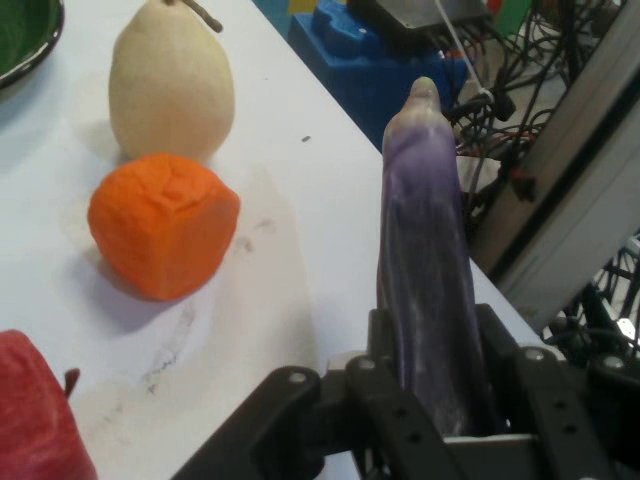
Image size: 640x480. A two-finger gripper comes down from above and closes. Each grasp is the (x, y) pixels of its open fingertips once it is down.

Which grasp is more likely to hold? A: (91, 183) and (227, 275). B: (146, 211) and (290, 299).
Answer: A

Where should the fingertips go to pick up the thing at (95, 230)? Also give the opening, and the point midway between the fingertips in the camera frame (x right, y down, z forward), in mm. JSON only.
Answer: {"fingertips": [[63, 220], [258, 241]], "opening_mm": 90, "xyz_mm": [-74, -4, 289]}

